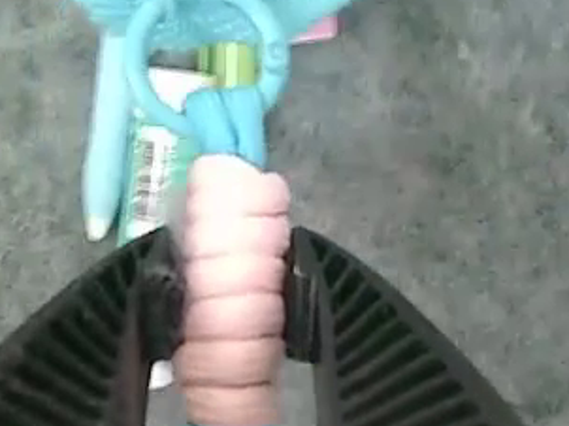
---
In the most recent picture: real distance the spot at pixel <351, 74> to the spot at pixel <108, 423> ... 158 millimeters
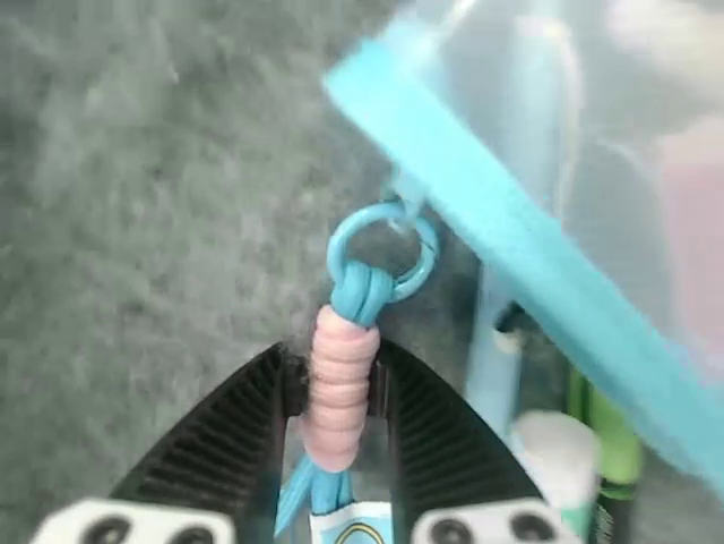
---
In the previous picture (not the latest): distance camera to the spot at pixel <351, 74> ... 237 millimeters
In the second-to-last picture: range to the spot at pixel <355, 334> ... 112 millimeters
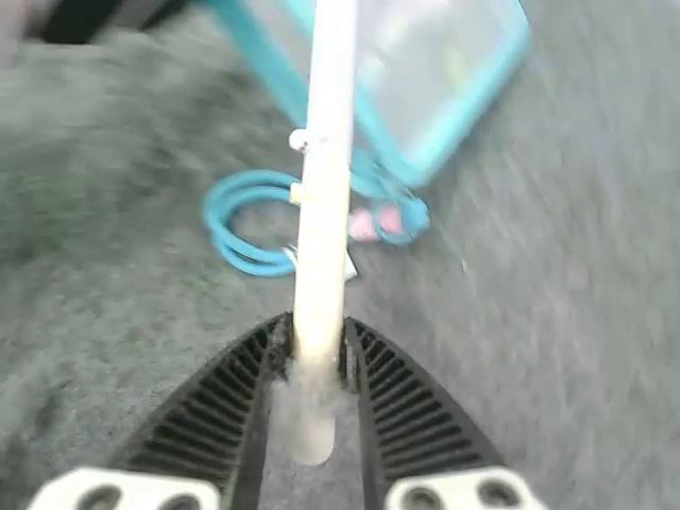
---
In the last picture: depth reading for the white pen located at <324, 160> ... 139 millimeters
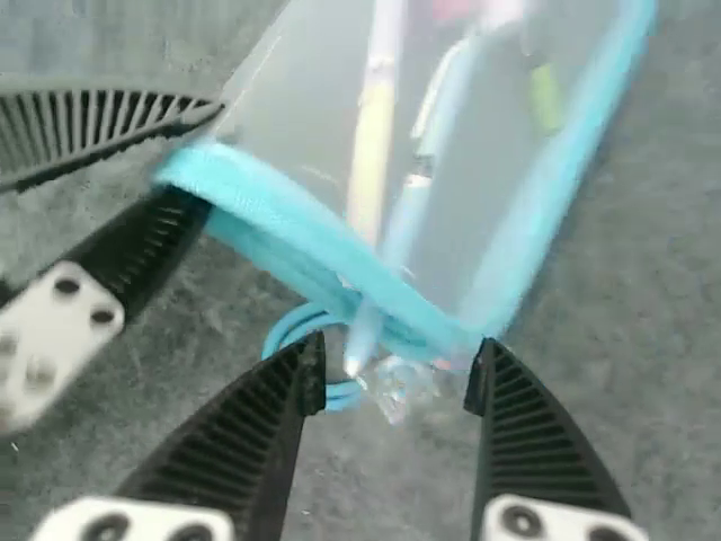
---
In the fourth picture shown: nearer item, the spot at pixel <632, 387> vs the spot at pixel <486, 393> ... The spot at pixel <486, 393>
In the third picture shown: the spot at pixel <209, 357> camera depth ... 237 millimeters
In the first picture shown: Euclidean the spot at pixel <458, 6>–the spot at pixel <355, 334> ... 151 millimeters
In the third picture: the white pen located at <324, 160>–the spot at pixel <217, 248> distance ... 127 millimeters
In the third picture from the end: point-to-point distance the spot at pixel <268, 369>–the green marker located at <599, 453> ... 89 millimeters
